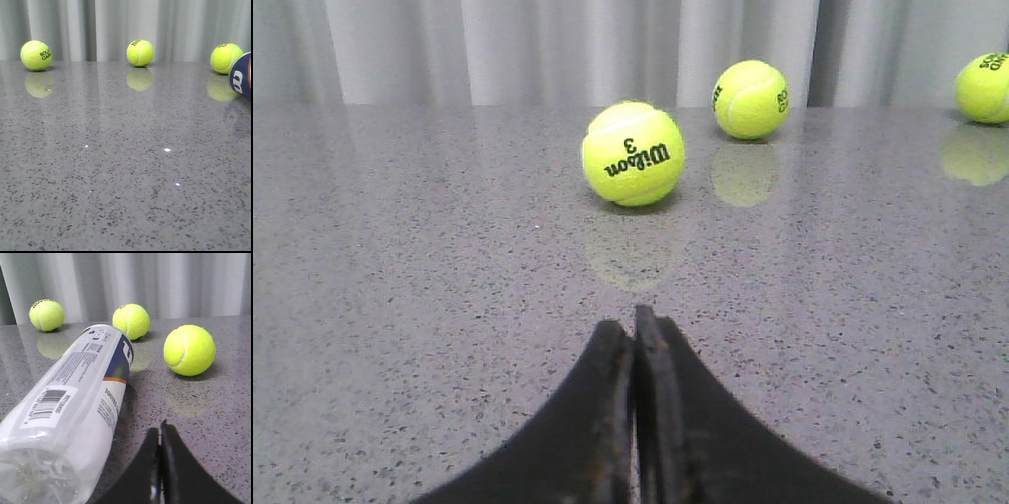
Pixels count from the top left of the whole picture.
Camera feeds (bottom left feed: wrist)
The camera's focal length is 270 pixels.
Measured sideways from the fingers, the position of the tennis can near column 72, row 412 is 0.057 metres left.
